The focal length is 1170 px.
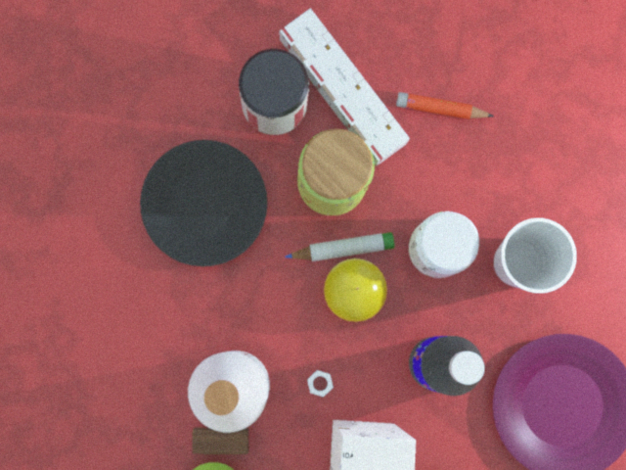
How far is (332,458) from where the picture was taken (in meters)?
1.267

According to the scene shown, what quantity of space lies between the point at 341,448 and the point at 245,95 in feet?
1.256

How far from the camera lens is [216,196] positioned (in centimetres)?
131.7

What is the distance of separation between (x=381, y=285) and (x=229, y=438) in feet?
0.767

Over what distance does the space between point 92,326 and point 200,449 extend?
0.609 ft

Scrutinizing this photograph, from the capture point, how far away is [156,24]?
4.387 feet

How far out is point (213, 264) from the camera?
1293 millimetres

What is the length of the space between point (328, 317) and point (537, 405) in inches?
9.90

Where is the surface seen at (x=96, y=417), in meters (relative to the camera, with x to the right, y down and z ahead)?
(-0.242, 0.204, 1.295)

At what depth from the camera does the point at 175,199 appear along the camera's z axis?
1.315 metres

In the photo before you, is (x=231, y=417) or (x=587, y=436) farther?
(x=587, y=436)

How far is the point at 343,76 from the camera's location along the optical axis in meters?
1.297

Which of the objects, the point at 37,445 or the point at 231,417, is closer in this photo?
the point at 231,417

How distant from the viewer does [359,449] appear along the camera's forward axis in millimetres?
1085

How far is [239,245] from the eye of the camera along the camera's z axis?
1300 mm

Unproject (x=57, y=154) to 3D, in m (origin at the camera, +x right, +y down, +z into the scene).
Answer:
(-0.291, -0.092, 1.321)
